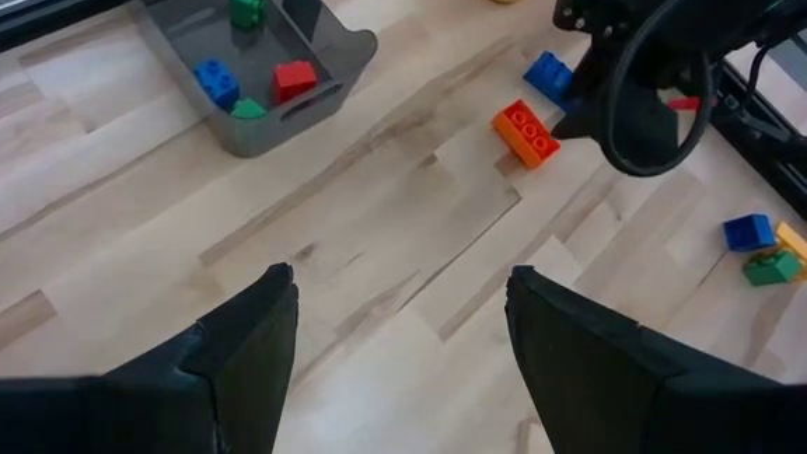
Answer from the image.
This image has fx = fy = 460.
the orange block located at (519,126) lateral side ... Right
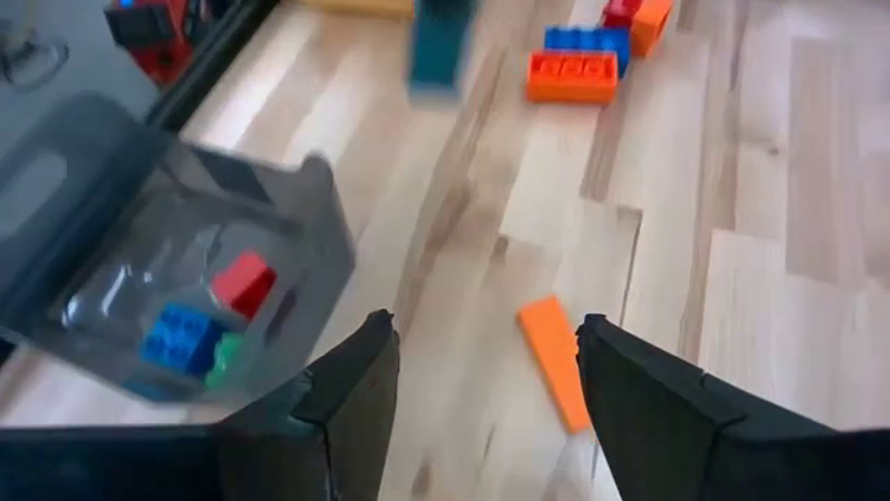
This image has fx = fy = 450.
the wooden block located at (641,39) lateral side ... Right
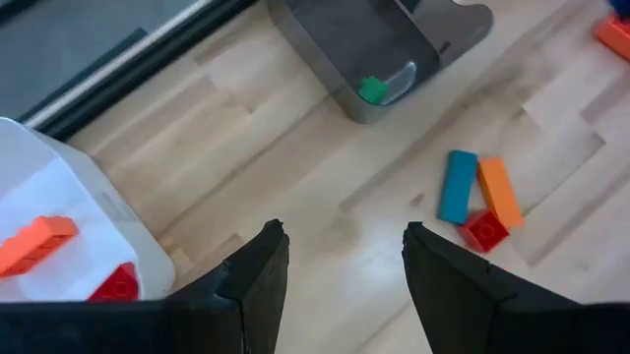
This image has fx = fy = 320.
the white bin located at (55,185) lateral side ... Left
